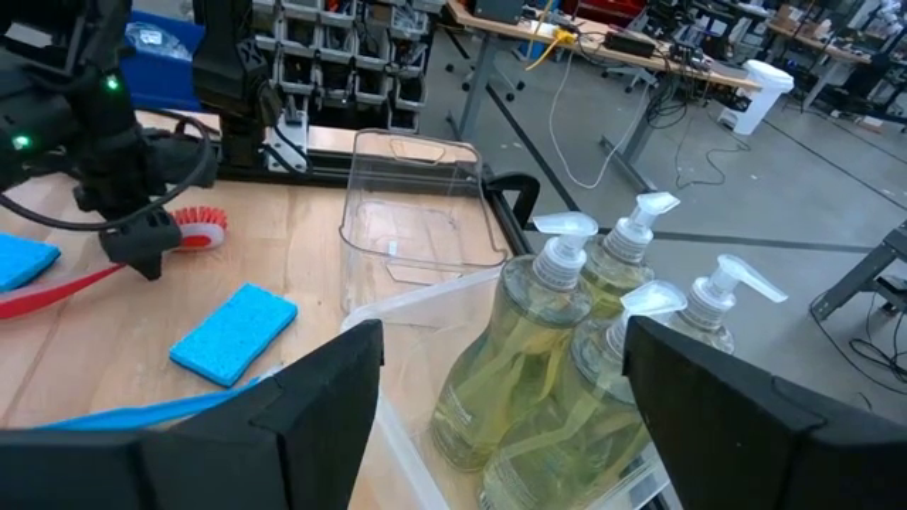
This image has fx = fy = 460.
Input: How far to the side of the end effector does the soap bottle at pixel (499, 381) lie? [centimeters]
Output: Right: 1.9 cm.
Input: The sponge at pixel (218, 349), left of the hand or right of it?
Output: Left.
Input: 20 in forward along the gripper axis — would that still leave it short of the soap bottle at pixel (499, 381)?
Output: No.
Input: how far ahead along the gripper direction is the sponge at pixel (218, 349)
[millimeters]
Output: About 255 mm.
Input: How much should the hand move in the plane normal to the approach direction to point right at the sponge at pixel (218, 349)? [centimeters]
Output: Left: 22.3 cm; down: 16.5 cm.
